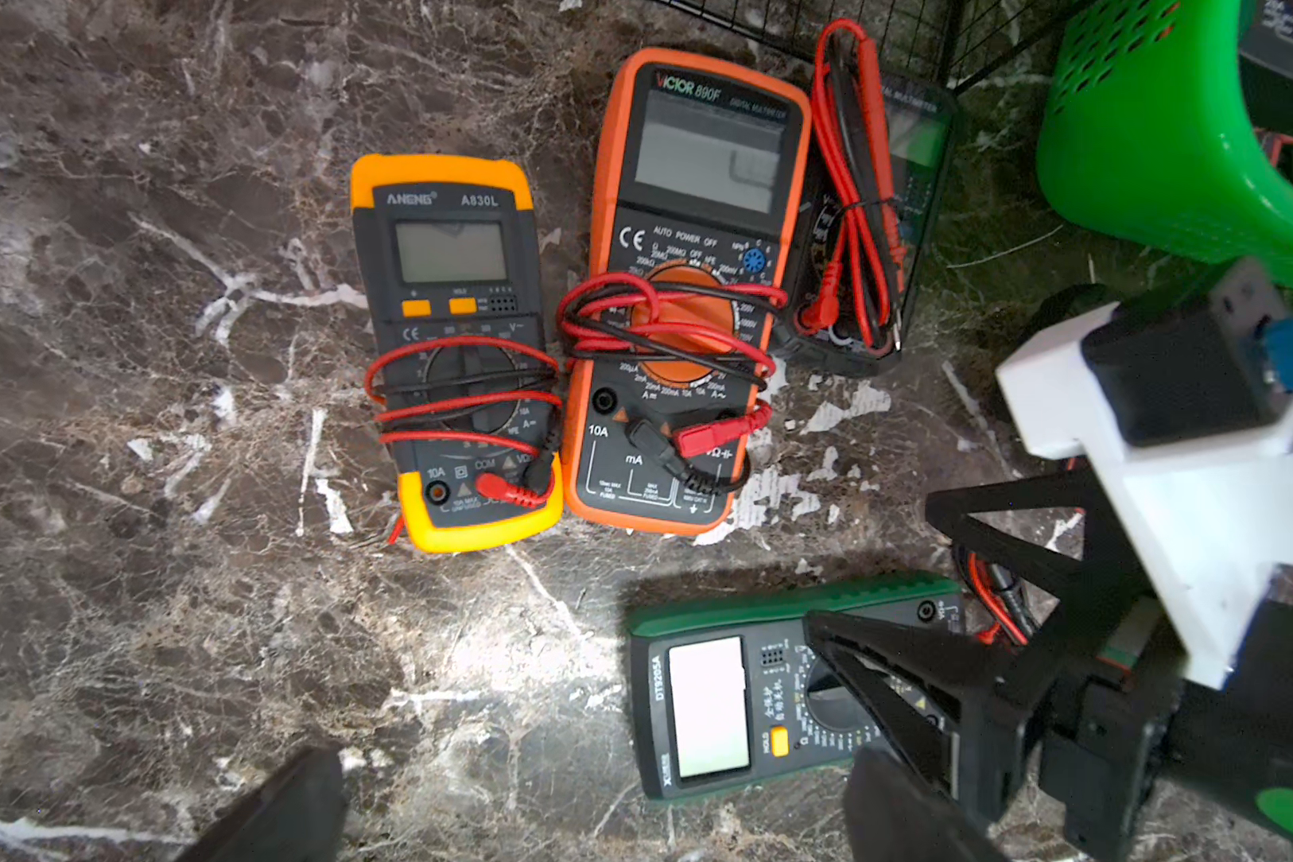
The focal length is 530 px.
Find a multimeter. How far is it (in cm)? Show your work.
Position in the image: (443, 220)
Endpoints: (378, 356), (545, 341)
Apparent size = √((545 − 378)² + (356 − 341)²) = 168 px
Physical size ≈ 6.3 cm
Depth = focal length × physical size ÷ apparent size = 530 × 6.3 ÷ 168 = 19.9 cm
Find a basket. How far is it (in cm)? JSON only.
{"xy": [1159, 170], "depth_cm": 20.0}
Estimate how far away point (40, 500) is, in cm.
23.1
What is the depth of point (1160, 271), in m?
0.28
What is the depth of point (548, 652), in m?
0.26
